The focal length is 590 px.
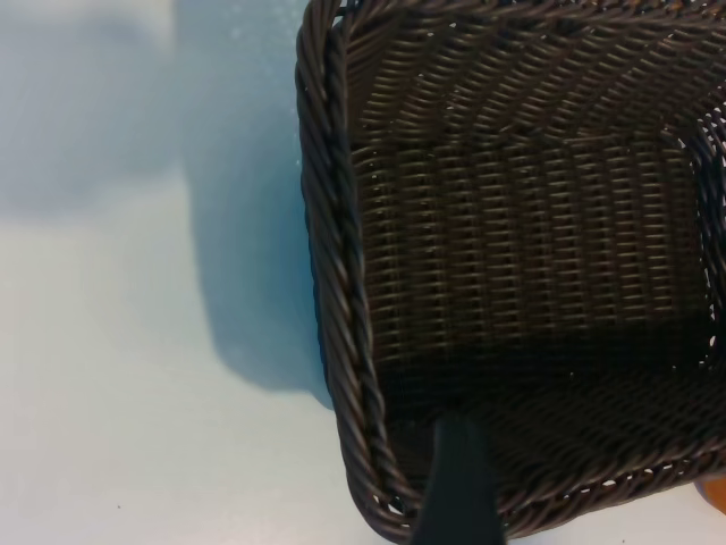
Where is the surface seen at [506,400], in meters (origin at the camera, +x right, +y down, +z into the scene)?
(0.053, 0.055, 0.228)

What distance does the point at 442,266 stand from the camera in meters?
0.223

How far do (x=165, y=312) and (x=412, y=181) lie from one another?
0.324 ft

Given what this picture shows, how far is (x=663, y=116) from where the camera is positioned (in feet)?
0.865

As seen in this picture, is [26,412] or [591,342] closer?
[26,412]

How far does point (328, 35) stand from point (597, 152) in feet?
0.509

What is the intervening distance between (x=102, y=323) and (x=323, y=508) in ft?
0.341

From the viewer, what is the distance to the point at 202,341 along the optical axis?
0.658 feet

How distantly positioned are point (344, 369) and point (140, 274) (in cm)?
8.5

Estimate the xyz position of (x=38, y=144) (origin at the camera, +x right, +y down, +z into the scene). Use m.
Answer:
(-0.101, -0.034, 0.180)

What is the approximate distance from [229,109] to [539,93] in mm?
113

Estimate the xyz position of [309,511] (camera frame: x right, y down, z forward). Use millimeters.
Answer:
(-22, 93, 216)

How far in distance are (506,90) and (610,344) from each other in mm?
122

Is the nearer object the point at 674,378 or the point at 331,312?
the point at 331,312

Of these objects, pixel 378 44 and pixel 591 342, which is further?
pixel 591 342

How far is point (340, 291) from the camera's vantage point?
0.147 meters

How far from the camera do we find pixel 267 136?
0.690 ft

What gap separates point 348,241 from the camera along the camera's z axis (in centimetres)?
14.7

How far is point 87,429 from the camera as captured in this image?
0.609ft

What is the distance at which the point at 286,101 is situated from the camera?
8.39 inches

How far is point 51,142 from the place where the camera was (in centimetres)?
18.2
